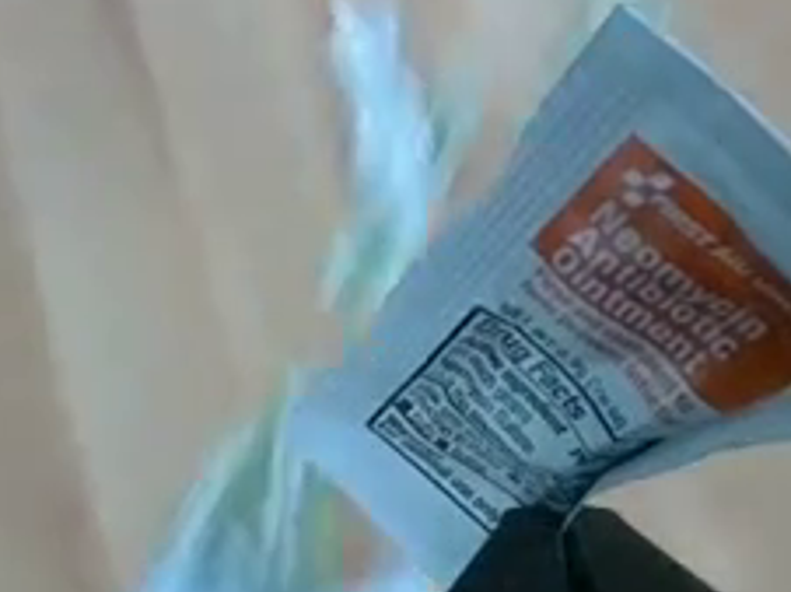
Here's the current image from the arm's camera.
What distance separates the packet near (x=666, y=313) from the camera? Use a full sentence.
Measured from the camera, the packet near (x=666, y=313) is 3.7 in away.
The orange label near (x=642, y=243) length? Use a full sentence.
Judging from the image, the orange label near (x=642, y=243) is about 0.9 in long.
I'm wondering whether the orange label near (x=642, y=243) is less wide than 1 in. Write 1 for yes and 0 for no.
1
